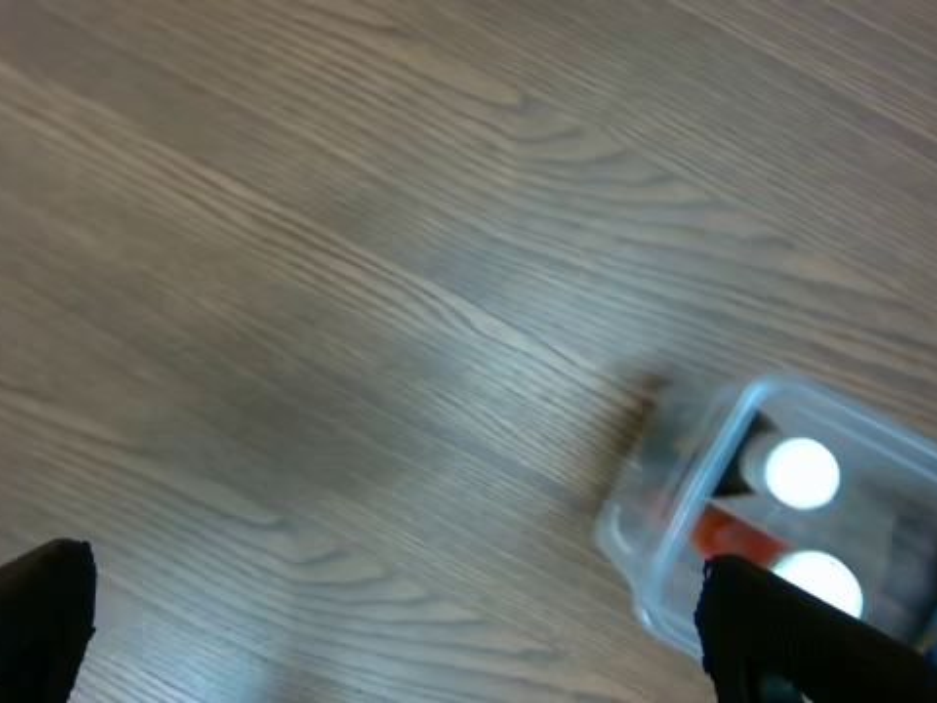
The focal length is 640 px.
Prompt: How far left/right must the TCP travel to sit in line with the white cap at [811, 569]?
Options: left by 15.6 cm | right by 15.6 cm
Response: right by 15.6 cm

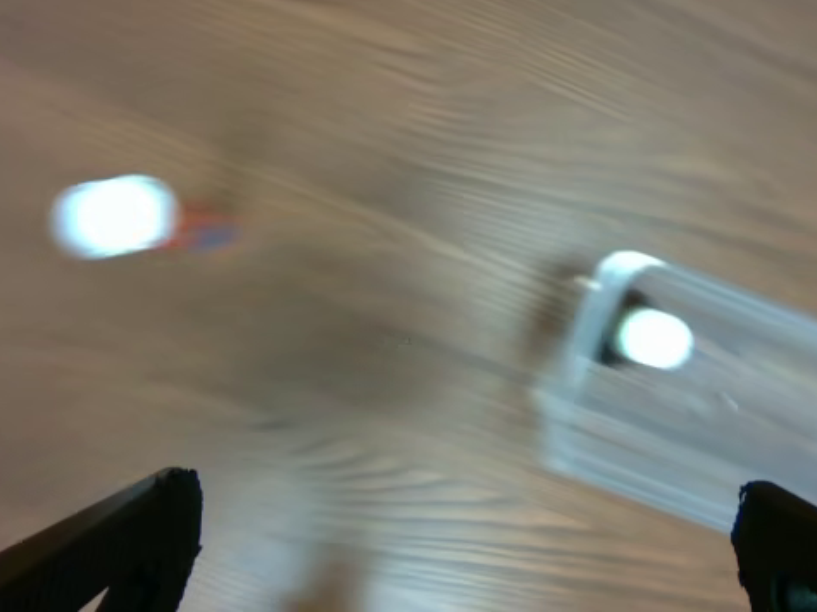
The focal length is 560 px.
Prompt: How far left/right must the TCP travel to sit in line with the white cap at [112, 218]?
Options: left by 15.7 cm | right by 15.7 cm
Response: left by 15.7 cm

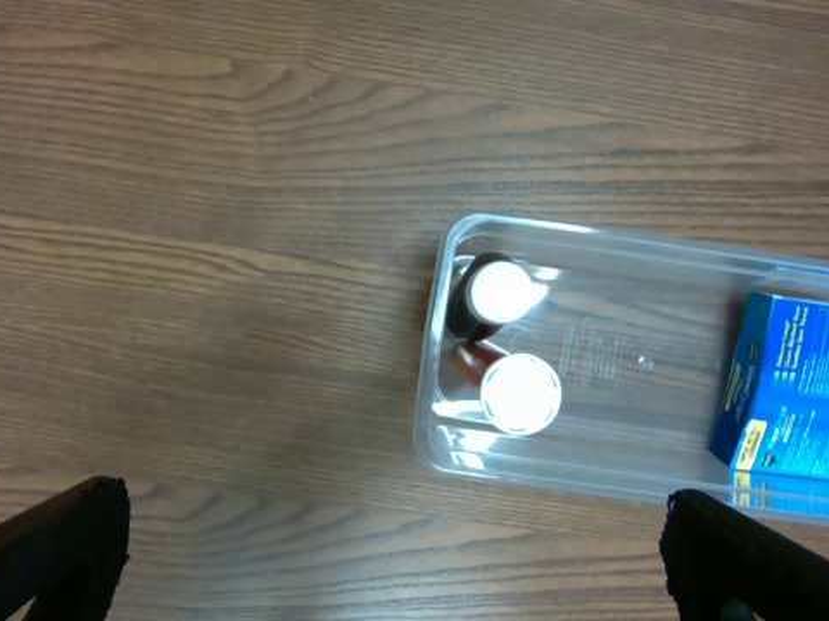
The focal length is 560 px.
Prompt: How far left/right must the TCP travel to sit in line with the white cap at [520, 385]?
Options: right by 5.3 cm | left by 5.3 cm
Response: right by 5.3 cm

